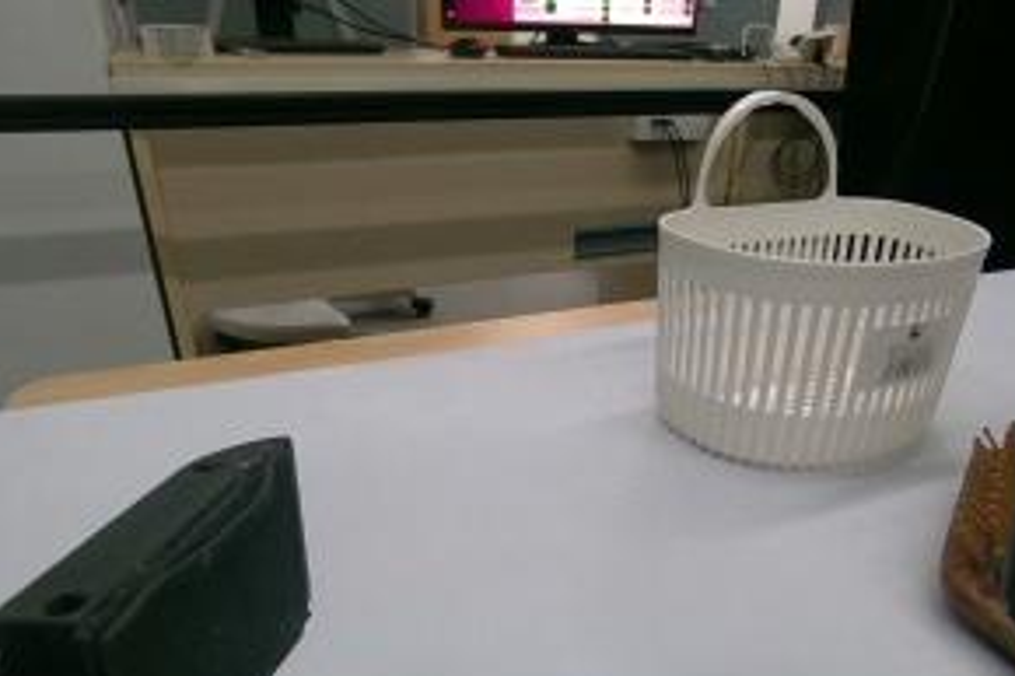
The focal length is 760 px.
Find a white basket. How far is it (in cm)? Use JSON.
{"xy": [813, 288], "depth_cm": 30.5}
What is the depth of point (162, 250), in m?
1.285
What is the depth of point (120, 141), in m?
1.188
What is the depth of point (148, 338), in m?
1.316
